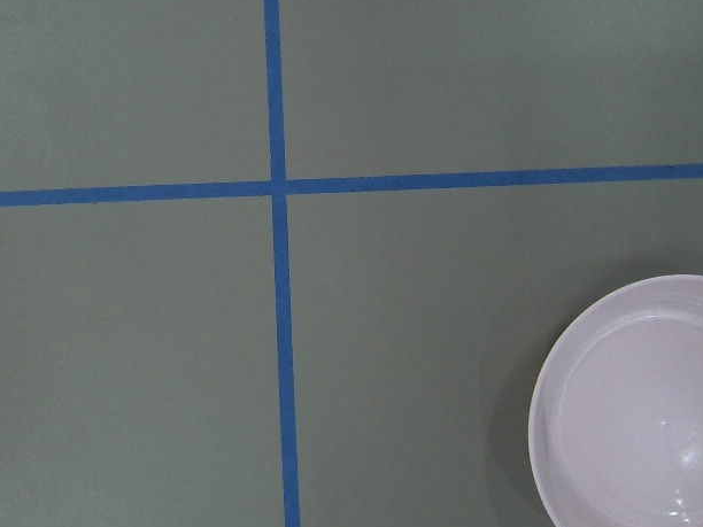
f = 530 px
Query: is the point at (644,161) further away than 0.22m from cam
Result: yes
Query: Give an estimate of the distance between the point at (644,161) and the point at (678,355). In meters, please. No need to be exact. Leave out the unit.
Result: 0.13
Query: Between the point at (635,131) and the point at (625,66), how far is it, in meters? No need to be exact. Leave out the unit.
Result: 0.05
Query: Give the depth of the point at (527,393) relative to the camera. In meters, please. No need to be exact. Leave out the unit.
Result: 0.36
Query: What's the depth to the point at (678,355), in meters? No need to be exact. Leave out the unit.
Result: 0.35
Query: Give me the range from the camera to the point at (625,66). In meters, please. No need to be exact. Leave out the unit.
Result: 0.36
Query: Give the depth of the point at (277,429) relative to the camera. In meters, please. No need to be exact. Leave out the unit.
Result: 0.35
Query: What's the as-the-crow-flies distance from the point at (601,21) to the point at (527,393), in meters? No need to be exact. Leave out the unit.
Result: 0.26
